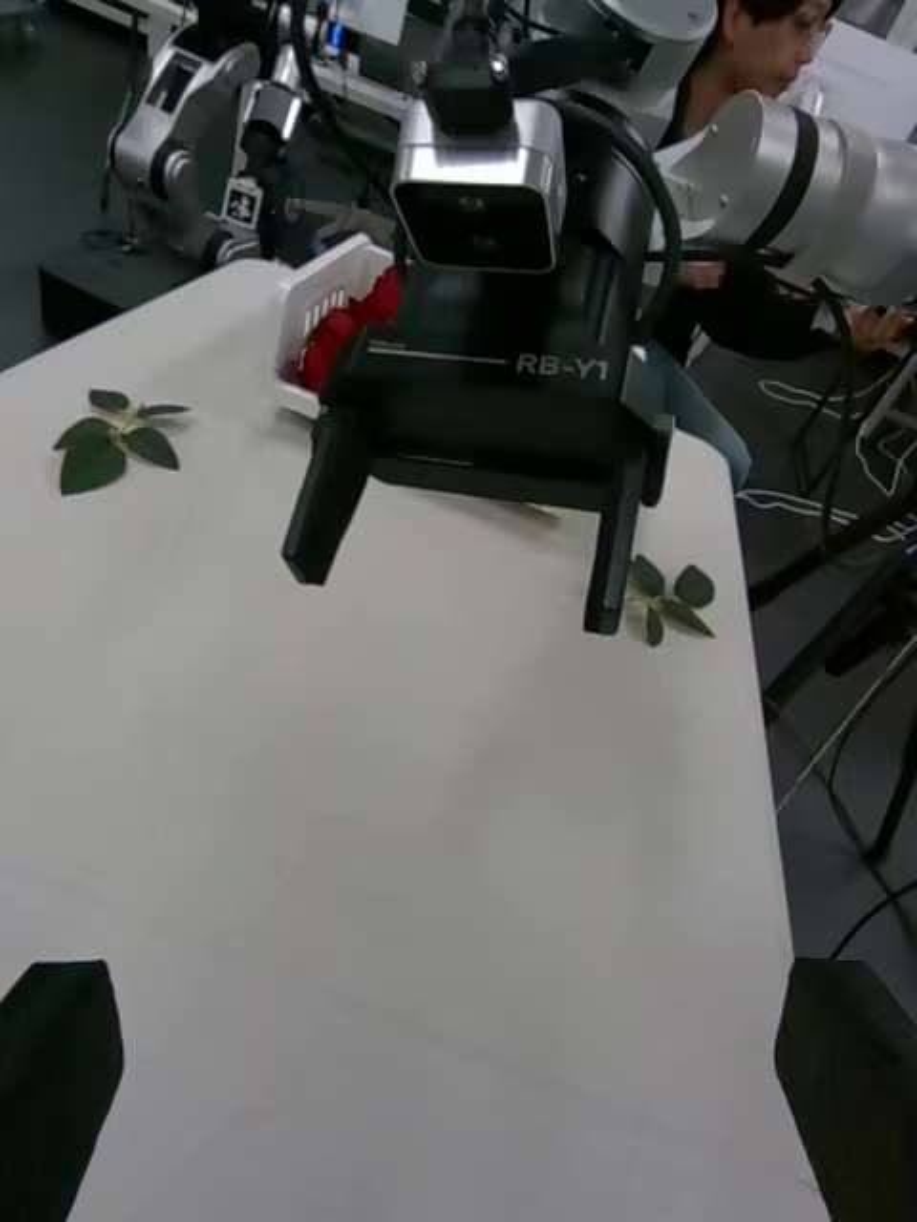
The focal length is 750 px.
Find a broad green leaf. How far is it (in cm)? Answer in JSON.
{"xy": [153, 447], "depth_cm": 63.7}
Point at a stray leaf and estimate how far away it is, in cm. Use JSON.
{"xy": [648, 569], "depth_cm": 73.3}
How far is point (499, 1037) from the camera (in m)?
0.37
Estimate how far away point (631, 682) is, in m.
0.61
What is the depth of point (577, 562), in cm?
71.9
